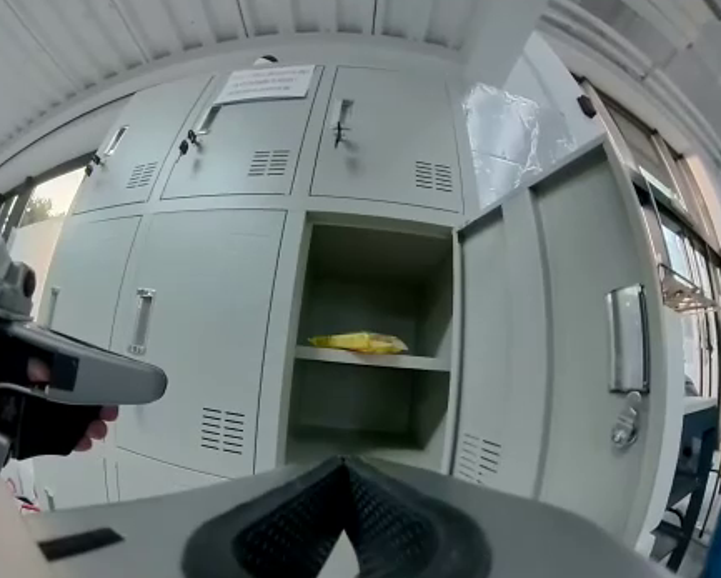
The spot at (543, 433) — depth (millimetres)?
193
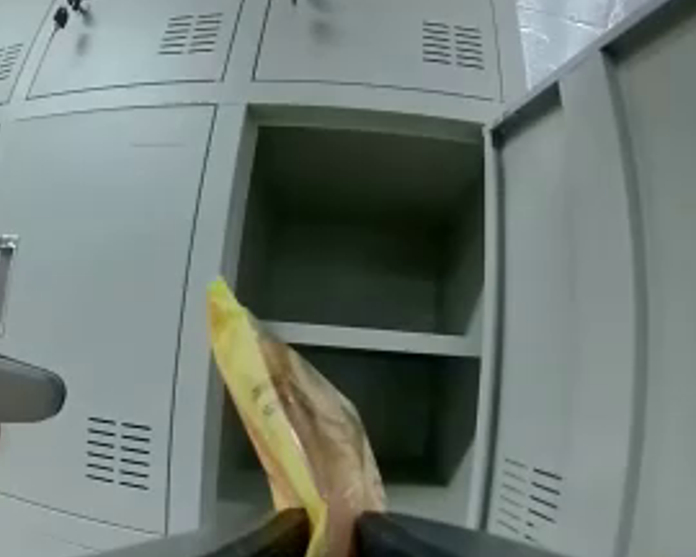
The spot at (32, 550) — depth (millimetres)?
274
